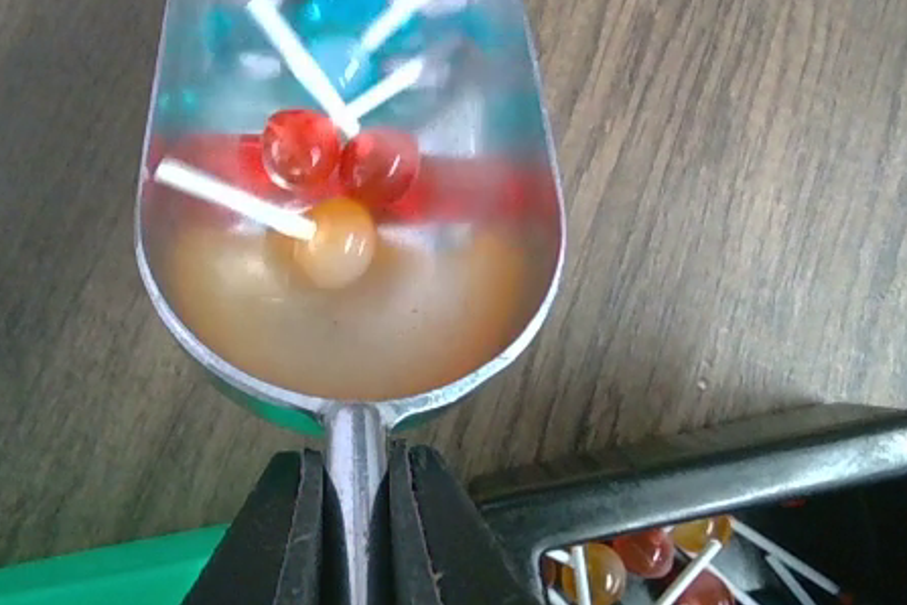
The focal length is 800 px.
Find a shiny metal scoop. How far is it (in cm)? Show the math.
Position in the image: (360, 360)
Edges: (147, 286), (556, 286)
Apparent size = 556 - 147 = 409 px
Physical size ≈ 5.4 cm
Depth = focal length * physical size / apparent size = 800 * 5.4 / 409 = 10.6 cm
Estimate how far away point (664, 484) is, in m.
0.130
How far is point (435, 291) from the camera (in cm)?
10.9
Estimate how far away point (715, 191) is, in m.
0.220
